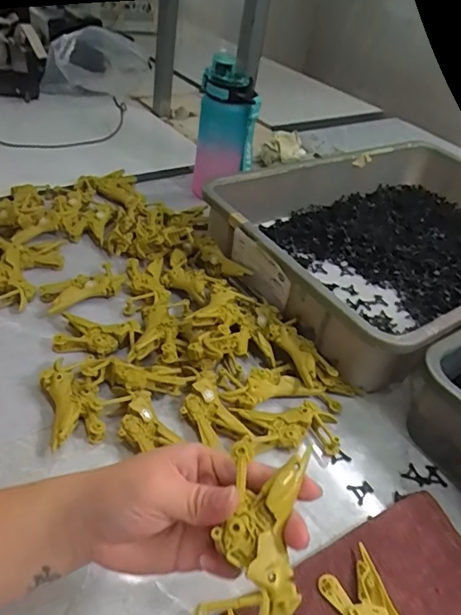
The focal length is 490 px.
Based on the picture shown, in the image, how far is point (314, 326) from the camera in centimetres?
56.7

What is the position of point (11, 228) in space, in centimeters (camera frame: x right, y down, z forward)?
(-30.3, -10.9, 67.4)

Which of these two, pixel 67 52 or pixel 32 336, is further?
pixel 67 52

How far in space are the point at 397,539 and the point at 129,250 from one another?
47.0cm

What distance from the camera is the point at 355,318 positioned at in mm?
492

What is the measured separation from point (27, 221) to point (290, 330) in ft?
1.28

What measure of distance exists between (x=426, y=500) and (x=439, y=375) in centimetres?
11.4

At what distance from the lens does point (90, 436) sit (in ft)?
1.50

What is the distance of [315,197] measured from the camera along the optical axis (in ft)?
2.67

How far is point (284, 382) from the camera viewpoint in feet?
1.71

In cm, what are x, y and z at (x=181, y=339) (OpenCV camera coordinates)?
(-5.5, 3.6, 54.6)

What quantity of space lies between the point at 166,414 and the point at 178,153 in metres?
0.83

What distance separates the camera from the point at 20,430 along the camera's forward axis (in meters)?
0.46

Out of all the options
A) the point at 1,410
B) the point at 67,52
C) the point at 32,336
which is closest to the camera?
the point at 1,410

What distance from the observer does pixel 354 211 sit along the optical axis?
2.714 feet

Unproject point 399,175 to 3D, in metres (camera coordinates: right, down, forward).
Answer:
(0.317, -0.247, 0.915)

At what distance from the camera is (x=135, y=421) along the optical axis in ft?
1.50

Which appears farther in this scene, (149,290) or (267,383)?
(149,290)

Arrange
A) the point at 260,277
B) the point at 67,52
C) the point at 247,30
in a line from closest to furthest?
the point at 260,277
the point at 247,30
the point at 67,52

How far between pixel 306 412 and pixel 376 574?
0.15m

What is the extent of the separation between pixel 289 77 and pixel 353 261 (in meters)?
0.87

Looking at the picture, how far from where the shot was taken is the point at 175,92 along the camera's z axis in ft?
3.47

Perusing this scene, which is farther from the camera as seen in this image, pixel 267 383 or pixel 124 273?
pixel 124 273
